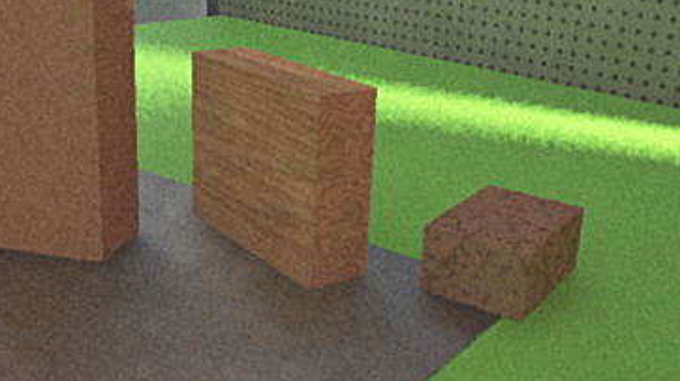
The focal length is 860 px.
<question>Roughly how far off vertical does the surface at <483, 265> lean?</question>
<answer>0°.</answer>
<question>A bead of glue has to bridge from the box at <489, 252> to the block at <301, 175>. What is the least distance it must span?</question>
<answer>0.025 m.</answer>
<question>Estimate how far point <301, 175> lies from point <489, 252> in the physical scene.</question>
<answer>0.078 m.</answer>
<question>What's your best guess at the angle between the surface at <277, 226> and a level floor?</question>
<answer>90°.</answer>
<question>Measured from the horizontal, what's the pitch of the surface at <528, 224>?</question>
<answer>0°.</answer>
